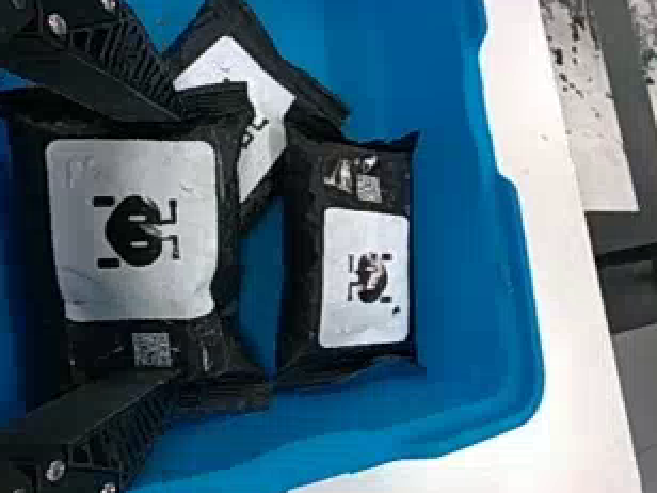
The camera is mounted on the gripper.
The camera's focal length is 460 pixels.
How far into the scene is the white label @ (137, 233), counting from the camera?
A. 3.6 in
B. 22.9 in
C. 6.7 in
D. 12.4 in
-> C. 6.7 in
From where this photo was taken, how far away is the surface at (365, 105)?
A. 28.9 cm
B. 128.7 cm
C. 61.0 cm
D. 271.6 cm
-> A. 28.9 cm
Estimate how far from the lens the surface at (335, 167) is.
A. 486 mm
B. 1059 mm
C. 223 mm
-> C. 223 mm
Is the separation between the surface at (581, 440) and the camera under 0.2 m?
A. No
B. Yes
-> A. No
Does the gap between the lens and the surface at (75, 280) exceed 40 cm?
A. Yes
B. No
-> B. No
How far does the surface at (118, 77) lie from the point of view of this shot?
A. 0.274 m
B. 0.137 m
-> B. 0.137 m
